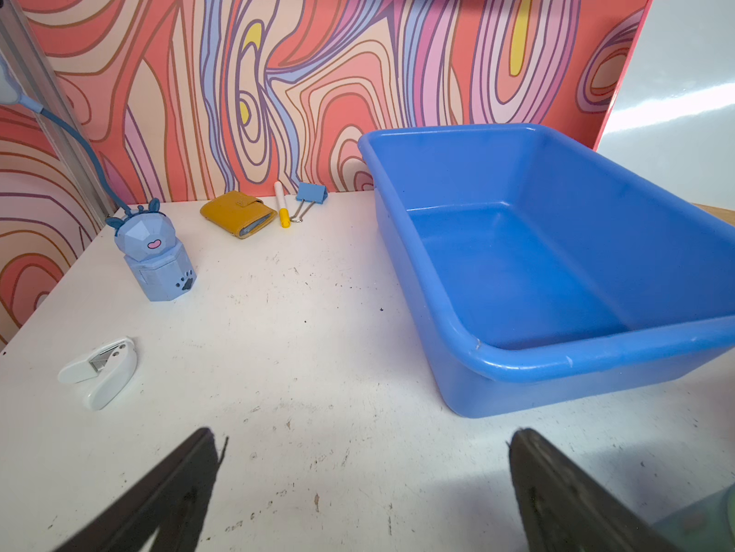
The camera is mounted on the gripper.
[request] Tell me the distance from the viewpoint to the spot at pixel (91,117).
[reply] roughly 18.8 inches
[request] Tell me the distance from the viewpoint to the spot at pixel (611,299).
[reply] roughly 15.0 inches
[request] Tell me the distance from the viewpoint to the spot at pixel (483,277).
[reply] roughly 16.5 inches
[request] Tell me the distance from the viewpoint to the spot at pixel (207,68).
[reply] roughly 18.5 inches
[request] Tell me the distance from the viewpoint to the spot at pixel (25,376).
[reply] roughly 12.0 inches
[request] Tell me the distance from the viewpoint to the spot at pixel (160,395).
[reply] roughly 11.5 inches
